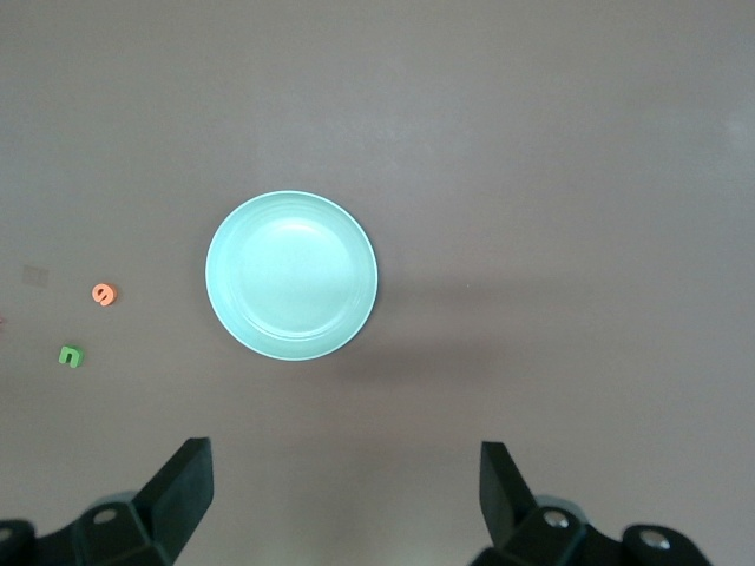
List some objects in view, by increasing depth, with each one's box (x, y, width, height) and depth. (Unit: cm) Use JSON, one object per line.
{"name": "light turquoise plate", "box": [205, 191, 173, 170], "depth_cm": 54.7}
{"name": "green magnetic letter", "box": [59, 345, 25, 23], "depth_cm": 56.5}

